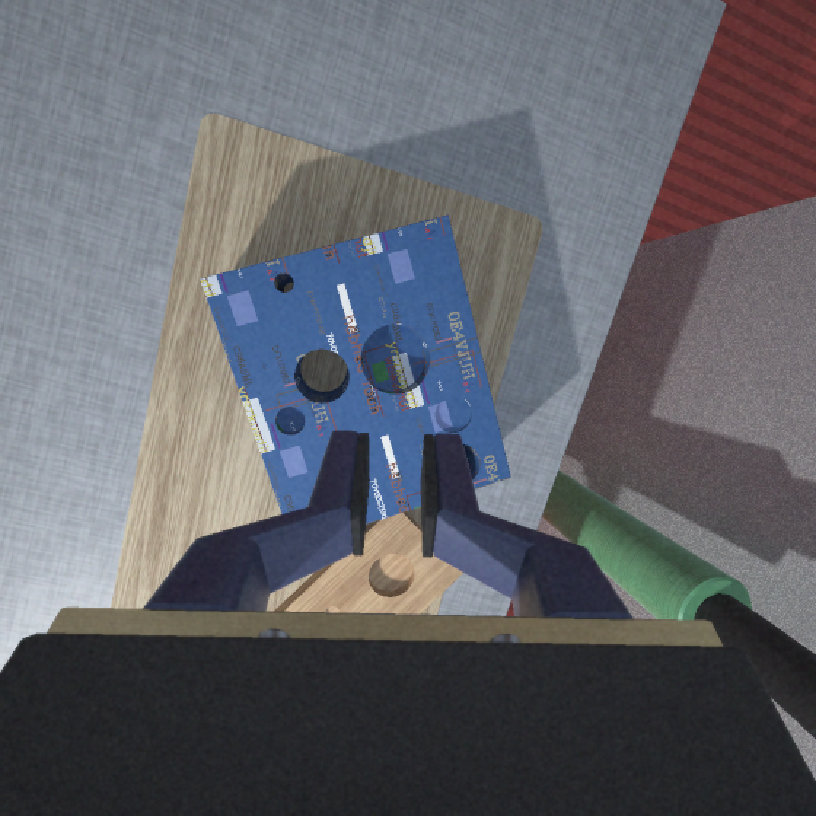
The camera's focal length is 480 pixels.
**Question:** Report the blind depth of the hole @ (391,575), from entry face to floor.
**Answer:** 1 cm.

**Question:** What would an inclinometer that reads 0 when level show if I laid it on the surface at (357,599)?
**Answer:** 0°.

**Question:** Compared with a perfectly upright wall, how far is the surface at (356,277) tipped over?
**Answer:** 90°.

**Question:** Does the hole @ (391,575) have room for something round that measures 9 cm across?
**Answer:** No.

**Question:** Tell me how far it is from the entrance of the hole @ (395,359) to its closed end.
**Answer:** 2 cm.

